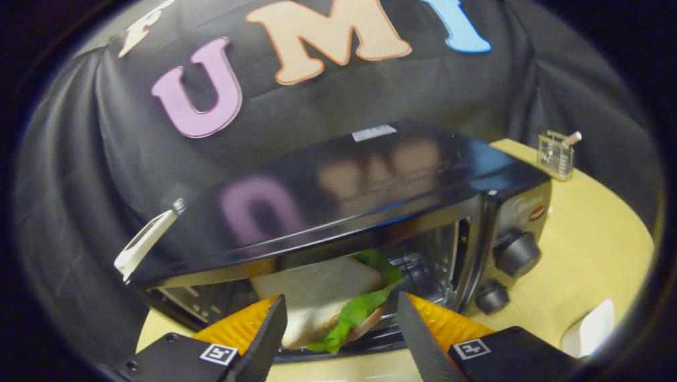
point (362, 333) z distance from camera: 0.14 m
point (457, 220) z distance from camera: 0.09 m
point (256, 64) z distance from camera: 0.44 m
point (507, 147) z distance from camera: 0.55 m
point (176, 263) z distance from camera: 0.11 m
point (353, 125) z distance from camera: 0.55 m
